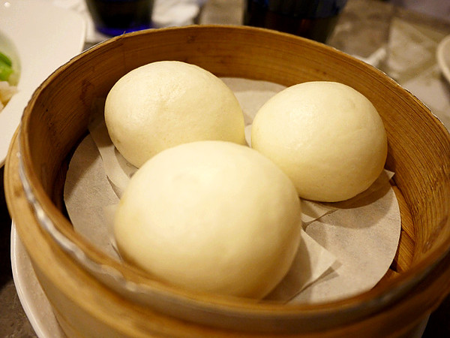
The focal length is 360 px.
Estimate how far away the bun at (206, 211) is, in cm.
13.6
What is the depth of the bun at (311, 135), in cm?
17.5
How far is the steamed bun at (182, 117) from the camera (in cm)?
18.0
